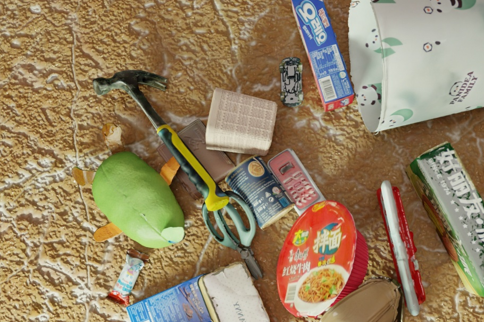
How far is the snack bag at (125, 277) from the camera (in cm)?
89.3
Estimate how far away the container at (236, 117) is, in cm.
85.2
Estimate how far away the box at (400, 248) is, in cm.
76.8
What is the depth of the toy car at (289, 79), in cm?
88.5
